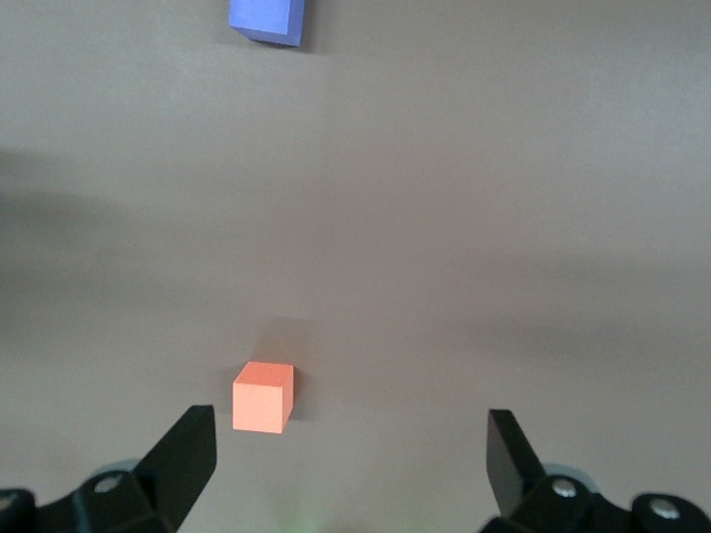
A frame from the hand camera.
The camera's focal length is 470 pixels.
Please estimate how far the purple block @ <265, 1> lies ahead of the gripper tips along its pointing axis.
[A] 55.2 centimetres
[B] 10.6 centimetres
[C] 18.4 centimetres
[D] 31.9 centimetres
[D] 31.9 centimetres

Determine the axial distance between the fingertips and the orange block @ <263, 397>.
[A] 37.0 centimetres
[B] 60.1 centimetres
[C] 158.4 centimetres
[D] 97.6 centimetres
[A] 37.0 centimetres

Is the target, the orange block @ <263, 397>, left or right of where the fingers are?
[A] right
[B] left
[B] left

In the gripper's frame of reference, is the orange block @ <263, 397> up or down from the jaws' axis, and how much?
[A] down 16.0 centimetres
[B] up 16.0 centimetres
[A] down 16.0 centimetres

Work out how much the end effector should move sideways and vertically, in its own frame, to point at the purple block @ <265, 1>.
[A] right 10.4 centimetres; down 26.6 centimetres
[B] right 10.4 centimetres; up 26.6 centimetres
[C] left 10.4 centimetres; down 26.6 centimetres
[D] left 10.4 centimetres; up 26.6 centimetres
[D] left 10.4 centimetres; up 26.6 centimetres

